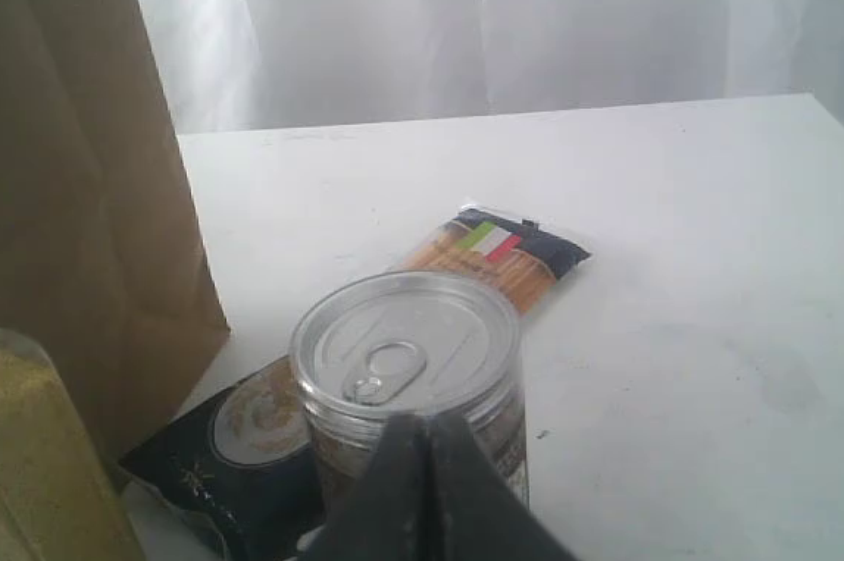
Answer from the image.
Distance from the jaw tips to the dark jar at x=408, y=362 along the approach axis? About 10.5cm
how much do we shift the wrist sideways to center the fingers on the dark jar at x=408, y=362 0.2cm left
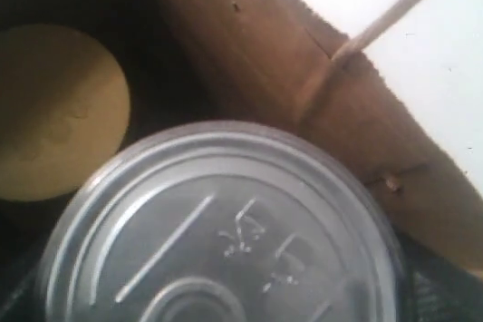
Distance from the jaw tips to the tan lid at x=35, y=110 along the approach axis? About 10.1cm
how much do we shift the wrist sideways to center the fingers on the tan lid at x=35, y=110 8.3cm left
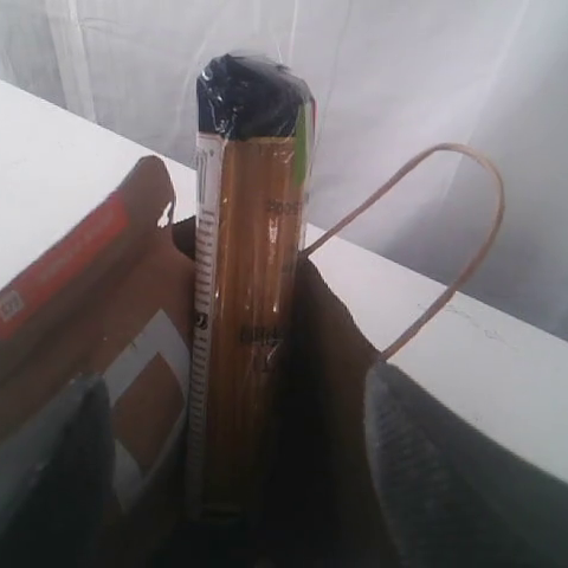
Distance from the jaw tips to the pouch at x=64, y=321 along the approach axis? About 8.4cm
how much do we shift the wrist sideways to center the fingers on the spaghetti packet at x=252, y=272 1.1cm right
